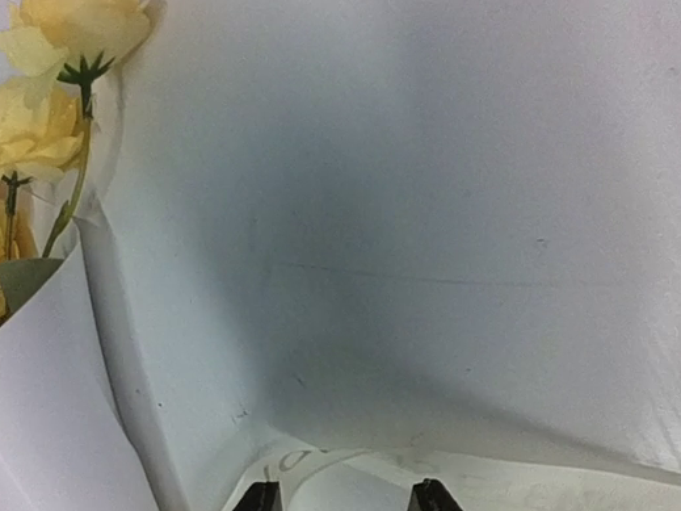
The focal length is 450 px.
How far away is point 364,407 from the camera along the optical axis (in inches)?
4.31

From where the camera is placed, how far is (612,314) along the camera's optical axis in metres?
0.08

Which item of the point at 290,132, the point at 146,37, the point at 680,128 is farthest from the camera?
the point at 146,37

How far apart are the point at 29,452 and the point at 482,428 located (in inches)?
5.10

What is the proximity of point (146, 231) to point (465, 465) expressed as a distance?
120 millimetres

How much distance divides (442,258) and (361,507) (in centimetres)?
7.4

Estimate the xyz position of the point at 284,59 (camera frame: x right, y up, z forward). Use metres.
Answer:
(-0.015, 0.051, 0.110)

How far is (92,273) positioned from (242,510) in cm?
12.3

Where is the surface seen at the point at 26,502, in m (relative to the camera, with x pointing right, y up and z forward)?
(-0.099, -0.076, 0.103)

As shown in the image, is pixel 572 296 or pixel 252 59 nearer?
pixel 572 296

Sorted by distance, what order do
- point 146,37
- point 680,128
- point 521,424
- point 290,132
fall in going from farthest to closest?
1. point 146,37
2. point 290,132
3. point 521,424
4. point 680,128

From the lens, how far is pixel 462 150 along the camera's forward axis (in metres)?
0.09

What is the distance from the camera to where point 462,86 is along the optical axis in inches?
3.53

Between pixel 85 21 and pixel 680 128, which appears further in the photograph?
pixel 85 21

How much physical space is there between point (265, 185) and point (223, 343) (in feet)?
0.16

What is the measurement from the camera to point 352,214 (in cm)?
10.5

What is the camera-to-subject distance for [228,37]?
0.12 meters

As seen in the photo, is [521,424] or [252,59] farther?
[252,59]

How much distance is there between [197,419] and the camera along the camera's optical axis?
0.462ft

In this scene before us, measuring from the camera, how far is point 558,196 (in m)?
0.08

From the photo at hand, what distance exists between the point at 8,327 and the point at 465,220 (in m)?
0.12

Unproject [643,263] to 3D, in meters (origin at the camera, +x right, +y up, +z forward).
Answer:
(0.060, -0.001, 0.076)

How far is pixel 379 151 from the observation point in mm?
100
